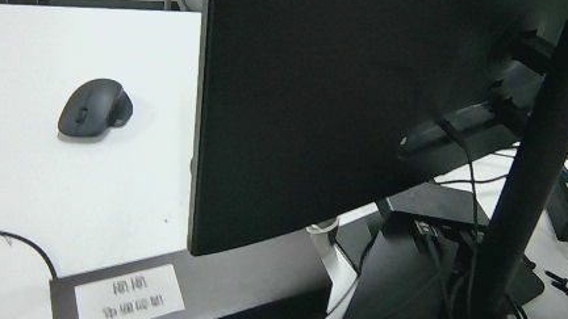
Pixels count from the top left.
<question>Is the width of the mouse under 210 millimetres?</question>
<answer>Yep</answer>
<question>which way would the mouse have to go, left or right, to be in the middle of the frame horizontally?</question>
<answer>Right</answer>
